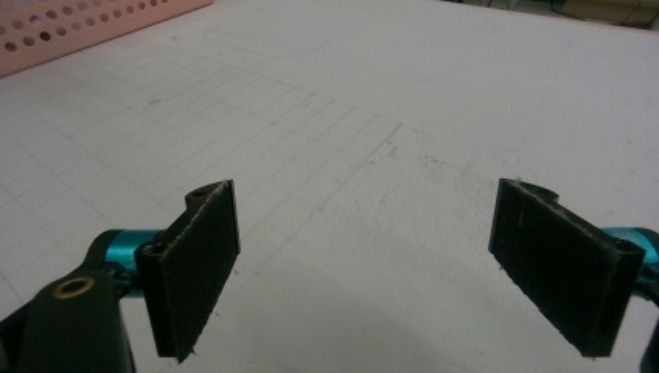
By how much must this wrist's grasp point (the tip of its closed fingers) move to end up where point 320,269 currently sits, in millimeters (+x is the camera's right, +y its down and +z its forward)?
(-13, 32, 44)

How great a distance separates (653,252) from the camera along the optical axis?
0.067m

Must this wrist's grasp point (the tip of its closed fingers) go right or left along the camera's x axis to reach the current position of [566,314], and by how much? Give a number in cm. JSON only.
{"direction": "right", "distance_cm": 4.1}

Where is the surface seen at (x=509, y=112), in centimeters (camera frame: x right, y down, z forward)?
(12.9, -5.2, 24.0)

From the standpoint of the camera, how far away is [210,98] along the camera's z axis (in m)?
0.276

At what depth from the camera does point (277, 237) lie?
0.562ft

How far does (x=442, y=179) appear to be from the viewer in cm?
19.5

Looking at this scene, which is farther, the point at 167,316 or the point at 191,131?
the point at 191,131

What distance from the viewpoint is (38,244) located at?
175 mm

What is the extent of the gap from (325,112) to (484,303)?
0.543 feet

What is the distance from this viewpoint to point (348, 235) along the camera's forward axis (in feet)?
0.558

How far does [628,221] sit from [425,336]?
0.124 m

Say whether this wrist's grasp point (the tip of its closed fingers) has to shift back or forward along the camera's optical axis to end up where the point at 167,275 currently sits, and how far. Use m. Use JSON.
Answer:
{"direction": "back", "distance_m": 0.048}

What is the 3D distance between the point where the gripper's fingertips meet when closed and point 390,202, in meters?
0.076

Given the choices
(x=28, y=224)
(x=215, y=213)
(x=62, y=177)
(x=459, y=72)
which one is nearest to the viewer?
(x=215, y=213)

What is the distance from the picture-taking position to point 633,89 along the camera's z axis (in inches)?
10.06

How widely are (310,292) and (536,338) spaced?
92 mm

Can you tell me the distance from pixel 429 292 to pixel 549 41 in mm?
308

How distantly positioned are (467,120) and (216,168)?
0.172 m

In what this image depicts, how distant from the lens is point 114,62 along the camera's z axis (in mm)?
336

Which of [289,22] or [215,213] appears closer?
[215,213]

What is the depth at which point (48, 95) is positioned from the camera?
0.294 metres

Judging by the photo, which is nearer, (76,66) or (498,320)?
(498,320)

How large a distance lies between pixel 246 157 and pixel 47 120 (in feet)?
0.582

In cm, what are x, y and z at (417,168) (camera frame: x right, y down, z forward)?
(5.3, -1.0, 20.3)

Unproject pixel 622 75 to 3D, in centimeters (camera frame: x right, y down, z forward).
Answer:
(23.7, -9.0, 27.1)

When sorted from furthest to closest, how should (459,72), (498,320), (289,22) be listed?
1. (289,22)
2. (459,72)
3. (498,320)
